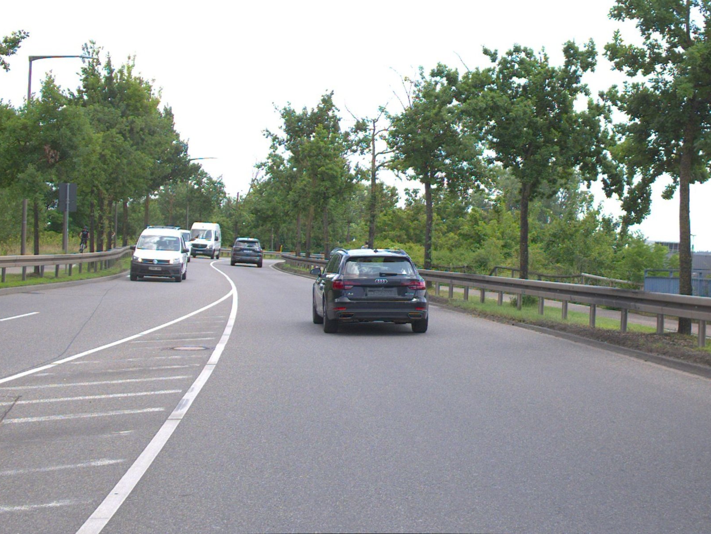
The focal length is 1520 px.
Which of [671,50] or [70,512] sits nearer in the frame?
[70,512]

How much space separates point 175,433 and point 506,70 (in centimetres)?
2475

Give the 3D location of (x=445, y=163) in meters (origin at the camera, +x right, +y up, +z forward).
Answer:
(2.88, 3.29, 48.57)

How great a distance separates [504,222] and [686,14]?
43.4 metres

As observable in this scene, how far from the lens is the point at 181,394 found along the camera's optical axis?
15.6m

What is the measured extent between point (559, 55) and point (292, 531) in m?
28.8

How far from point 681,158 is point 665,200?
1.24 meters

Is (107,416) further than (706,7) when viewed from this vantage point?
No

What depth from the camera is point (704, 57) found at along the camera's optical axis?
2116cm

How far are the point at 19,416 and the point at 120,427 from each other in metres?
1.27

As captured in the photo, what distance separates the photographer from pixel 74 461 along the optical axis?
10.9 metres

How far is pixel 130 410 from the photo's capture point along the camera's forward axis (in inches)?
557

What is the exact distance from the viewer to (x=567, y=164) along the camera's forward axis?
35.5 meters

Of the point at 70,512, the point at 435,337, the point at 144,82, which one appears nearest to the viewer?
the point at 70,512

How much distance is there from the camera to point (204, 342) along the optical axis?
23564mm

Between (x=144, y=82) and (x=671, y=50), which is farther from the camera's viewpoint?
(x=144, y=82)

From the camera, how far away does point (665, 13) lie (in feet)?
73.2

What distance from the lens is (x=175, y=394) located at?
1560 cm

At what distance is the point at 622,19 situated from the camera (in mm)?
22308

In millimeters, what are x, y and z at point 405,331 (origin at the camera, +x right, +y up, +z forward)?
(885, -1135, 26842)

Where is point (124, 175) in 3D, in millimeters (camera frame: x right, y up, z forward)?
(-10827, 4276, 71433)

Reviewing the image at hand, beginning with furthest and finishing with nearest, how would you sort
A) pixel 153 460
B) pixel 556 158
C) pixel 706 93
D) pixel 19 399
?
pixel 556 158
pixel 706 93
pixel 19 399
pixel 153 460

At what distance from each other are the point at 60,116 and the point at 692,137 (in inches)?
1053
